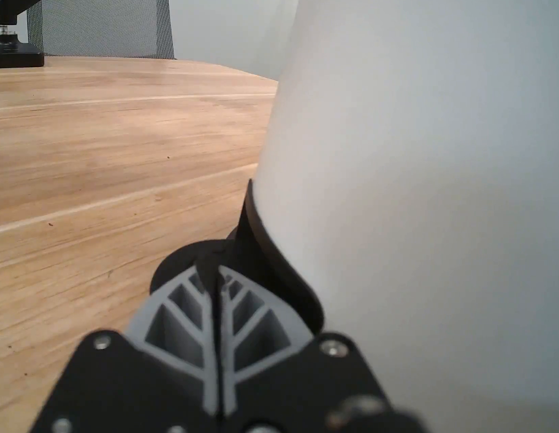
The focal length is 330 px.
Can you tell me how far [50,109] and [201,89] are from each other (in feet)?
0.828

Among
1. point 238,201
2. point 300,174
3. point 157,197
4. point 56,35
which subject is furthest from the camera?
point 56,35

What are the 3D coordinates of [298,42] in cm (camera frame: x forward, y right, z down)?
(9.0, 0.7, -4.9)

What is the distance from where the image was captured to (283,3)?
2.288m

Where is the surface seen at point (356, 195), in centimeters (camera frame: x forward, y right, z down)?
(7.5, 1.7, -0.5)

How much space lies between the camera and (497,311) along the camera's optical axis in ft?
0.206

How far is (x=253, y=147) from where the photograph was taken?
31.2cm

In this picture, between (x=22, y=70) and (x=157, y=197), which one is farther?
(x=22, y=70)

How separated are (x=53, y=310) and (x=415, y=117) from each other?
0.133m

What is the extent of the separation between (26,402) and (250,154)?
247 mm

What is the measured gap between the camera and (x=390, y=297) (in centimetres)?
7.4

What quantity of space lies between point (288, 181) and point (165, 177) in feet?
0.494

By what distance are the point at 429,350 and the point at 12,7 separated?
62.8 cm

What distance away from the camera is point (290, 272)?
9.4cm

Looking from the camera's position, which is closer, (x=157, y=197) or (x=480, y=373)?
(x=480, y=373)

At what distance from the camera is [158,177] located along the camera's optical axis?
0.719 feet

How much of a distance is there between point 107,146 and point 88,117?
74mm

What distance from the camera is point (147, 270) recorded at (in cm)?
14.4

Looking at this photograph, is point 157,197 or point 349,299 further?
point 157,197

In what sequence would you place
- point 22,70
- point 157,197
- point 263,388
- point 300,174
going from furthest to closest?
1. point 22,70
2. point 157,197
3. point 300,174
4. point 263,388

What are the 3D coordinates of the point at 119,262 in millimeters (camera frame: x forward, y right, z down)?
(143, -72, 22)

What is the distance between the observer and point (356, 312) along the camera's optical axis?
81 mm

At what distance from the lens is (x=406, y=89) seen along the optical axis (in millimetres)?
63
